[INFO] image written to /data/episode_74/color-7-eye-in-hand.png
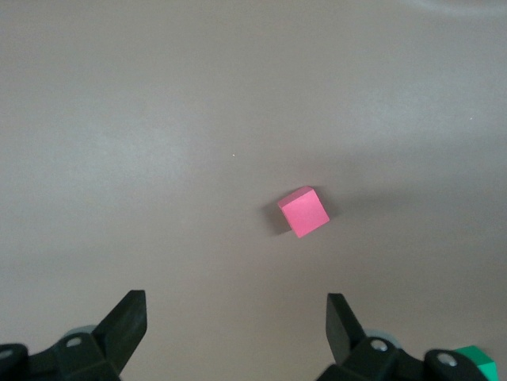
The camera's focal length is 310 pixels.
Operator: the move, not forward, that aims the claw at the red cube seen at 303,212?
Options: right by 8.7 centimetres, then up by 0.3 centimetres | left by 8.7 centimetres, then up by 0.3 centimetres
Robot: right by 8.7 centimetres, then up by 0.3 centimetres
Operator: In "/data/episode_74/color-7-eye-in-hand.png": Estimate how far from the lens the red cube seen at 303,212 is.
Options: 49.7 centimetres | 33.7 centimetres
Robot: 49.7 centimetres
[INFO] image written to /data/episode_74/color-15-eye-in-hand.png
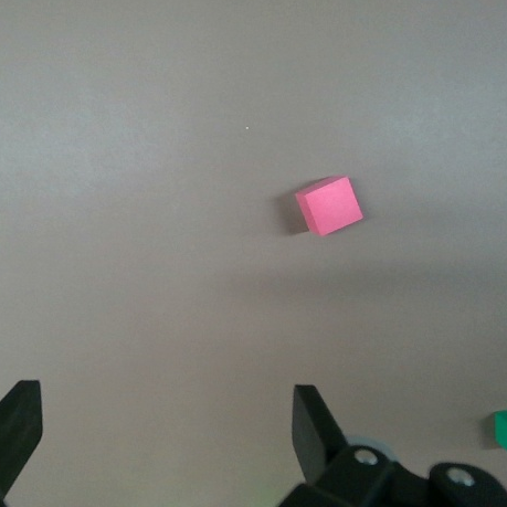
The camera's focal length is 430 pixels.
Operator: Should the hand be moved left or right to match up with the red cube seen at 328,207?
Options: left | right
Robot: right
